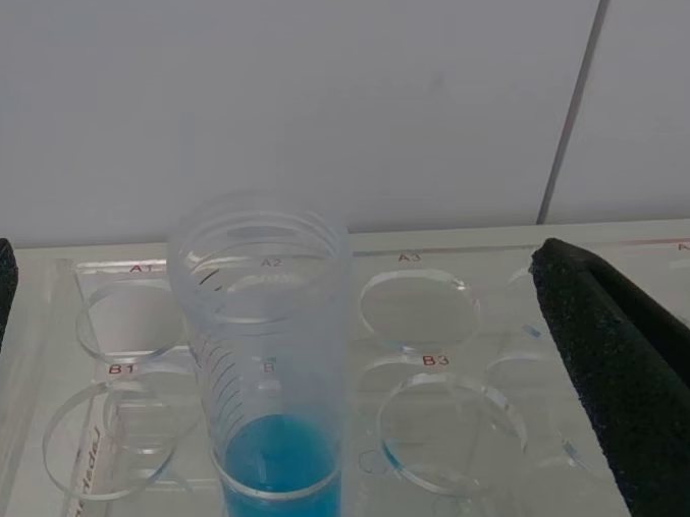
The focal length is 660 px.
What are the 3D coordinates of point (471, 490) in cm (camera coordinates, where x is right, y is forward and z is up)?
(3.8, 21.2, -7.2)

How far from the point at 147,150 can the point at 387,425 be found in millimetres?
151

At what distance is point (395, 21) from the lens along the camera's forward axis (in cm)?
25.4

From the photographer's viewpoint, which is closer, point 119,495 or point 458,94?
point 119,495

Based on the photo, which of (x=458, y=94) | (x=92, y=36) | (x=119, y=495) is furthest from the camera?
(x=458, y=94)

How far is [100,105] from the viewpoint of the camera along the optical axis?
0.847 ft

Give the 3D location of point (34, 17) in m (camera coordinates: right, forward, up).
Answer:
(-0.116, 0.231, 0.091)

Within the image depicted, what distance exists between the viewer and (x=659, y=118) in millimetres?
300

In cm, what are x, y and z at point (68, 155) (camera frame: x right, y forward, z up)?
(-12.0, 27.2, 4.6)

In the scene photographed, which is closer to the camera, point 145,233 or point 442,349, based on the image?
point 442,349

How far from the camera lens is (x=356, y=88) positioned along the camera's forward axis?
0.885 feet

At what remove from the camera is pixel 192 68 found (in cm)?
25.4

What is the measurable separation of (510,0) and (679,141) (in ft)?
0.351

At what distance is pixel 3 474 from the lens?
221 millimetres

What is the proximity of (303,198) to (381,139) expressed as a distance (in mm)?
44

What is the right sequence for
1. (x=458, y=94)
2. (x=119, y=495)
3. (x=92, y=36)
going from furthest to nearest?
1. (x=458, y=94)
2. (x=92, y=36)
3. (x=119, y=495)

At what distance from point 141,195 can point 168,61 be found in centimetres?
6.8

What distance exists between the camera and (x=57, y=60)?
243mm

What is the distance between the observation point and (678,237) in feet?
1.102

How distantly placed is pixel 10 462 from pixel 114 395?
4.6 cm

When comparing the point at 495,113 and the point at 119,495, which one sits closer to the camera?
the point at 119,495

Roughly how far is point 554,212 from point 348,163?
0.331ft

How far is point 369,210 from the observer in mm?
311
